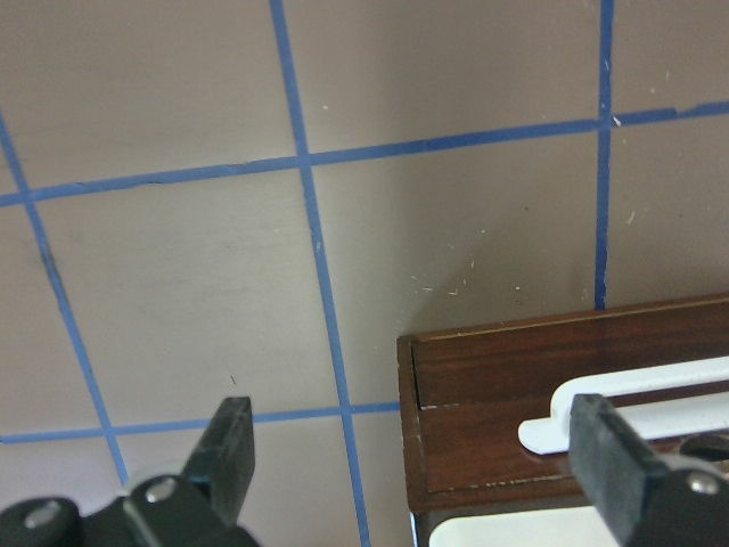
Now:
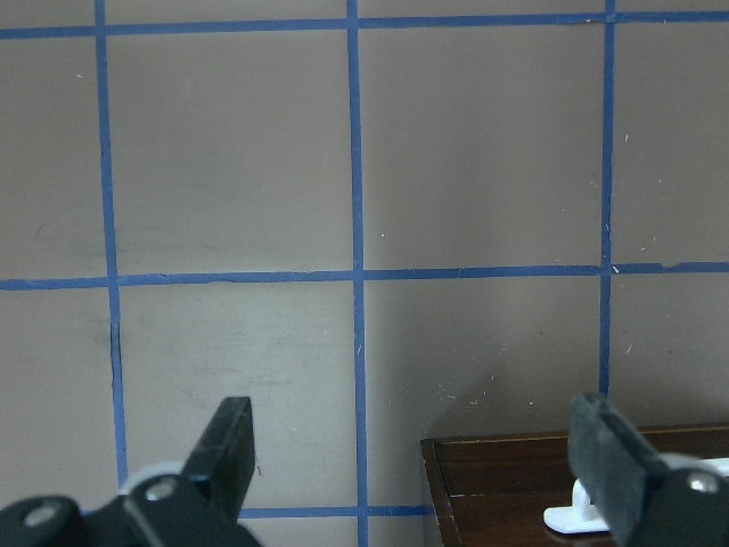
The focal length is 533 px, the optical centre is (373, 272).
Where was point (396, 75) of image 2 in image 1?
out of view
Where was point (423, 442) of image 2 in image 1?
[399, 341]
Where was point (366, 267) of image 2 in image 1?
[311, 150]
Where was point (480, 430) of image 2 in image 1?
[461, 320]
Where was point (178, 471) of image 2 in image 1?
on the gripper
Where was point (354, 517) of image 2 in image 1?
[337, 417]
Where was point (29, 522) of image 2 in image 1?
on the gripper
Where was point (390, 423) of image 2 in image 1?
[362, 321]
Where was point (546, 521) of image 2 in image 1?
[520, 438]
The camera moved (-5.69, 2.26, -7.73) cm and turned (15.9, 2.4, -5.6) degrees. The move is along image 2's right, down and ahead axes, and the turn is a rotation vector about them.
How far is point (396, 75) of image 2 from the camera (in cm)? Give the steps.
Match in image 1: out of view, so can't triangulate
Estimated depth ≈ 50.3 cm
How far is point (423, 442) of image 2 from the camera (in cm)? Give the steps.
Match in image 1: (399, 341)
Lens distortion: small
Without the rotation = (399, 341) rotated by (-15.9, -2.4, 5.6) degrees = (363, 502)
Shift in x = 363 - 423 = -60 px
Pixels from centre = 363 - 373 = -10 px
Depth = (focal length × move right - pixels from centre × move ahead) / shift = (533 × (-5.69) - (-10) × (-7.73)) / (-60) = (-3032.77 - 77.3) / (-60) = -3110.07 / (-60) = 51.8 cm
